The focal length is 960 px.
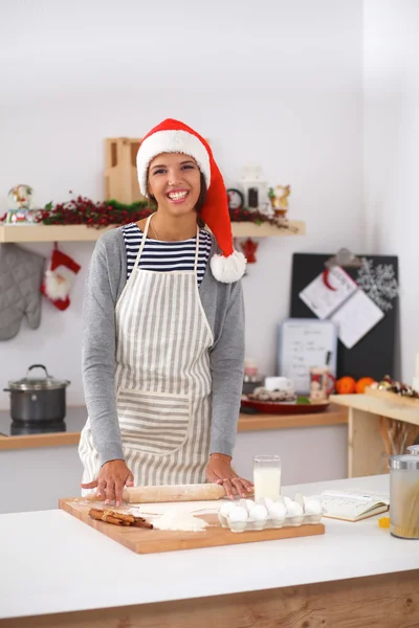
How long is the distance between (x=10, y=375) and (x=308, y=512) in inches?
89.4

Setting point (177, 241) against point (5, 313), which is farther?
point (5, 313)

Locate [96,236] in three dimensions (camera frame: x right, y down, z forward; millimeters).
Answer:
(-432, -299, 3695)

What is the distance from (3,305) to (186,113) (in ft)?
3.72

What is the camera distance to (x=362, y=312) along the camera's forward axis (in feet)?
14.0

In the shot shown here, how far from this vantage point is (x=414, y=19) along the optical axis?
13.0 feet

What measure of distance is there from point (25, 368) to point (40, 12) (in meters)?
1.43

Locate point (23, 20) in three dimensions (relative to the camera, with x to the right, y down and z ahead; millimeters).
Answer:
(-740, -1169, 3834)

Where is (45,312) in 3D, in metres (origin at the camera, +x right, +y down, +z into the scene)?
(-0.67, -0.01, 3.93)

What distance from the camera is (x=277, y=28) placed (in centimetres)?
422

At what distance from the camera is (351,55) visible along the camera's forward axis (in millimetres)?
4371

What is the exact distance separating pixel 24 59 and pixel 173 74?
0.63m

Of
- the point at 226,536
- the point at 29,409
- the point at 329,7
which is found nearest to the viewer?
the point at 226,536

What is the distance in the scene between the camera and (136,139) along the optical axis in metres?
3.93

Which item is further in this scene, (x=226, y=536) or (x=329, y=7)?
(x=329, y=7)

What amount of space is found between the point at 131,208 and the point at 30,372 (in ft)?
2.60

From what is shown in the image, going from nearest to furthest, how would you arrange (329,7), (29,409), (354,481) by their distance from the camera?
(354,481) < (29,409) < (329,7)

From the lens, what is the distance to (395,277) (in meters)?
4.20

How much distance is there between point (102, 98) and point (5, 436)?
1.48 meters

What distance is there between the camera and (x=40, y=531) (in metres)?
1.86

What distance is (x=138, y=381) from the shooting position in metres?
2.39

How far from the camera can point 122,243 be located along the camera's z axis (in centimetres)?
237
